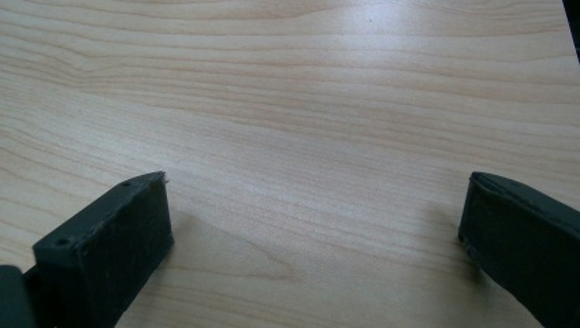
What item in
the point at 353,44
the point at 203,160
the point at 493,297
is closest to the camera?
the point at 493,297

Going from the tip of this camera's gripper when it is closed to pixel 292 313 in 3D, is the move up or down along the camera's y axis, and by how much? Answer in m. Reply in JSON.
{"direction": "down", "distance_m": 0.037}

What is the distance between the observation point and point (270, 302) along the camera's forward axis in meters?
0.088

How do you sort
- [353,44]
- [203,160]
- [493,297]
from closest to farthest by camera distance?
[493,297] < [203,160] < [353,44]

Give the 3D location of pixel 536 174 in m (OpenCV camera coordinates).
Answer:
(0.086, 0.004, 0.102)

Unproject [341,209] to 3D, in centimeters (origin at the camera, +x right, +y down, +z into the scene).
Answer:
(1.7, 1.5, 9.9)

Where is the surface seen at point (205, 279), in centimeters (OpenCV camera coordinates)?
(-2.6, 3.6, 9.1)

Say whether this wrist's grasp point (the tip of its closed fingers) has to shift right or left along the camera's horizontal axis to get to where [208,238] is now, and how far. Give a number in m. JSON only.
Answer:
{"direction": "left", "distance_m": 0.035}

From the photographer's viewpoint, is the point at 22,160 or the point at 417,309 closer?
the point at 417,309

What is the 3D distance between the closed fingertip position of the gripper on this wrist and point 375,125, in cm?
3.2

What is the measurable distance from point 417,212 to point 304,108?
56mm

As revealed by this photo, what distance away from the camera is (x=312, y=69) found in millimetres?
125

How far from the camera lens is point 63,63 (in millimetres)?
131

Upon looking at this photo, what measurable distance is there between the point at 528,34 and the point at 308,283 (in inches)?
5.58

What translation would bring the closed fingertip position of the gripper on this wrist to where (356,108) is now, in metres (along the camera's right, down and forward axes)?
(0.017, -0.028, 0.004)

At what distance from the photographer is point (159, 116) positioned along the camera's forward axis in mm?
117

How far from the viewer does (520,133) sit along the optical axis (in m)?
0.109

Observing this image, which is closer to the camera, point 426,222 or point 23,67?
point 426,222

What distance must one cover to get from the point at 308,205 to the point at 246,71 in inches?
2.50

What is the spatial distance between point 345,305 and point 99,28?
0.525 ft

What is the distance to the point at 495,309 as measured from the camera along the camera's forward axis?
0.086 m

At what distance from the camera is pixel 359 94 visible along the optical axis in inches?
4.68

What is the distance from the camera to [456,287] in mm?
88

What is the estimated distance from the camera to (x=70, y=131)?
0.115m

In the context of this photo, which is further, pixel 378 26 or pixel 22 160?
pixel 378 26

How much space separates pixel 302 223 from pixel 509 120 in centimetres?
8.8

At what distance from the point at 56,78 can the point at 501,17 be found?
200 millimetres
